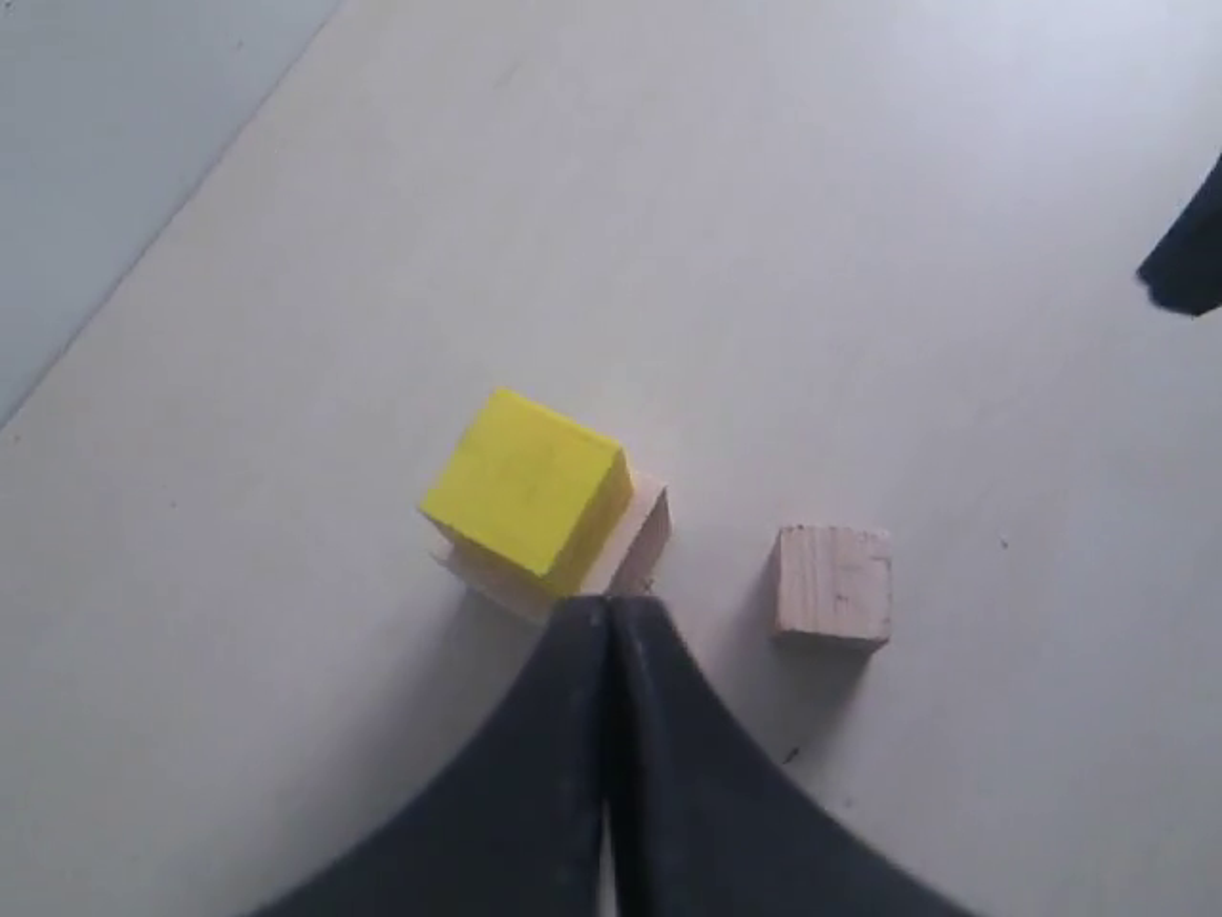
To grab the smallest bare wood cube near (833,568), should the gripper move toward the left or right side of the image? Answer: right
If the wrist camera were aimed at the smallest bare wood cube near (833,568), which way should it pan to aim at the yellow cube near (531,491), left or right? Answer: left
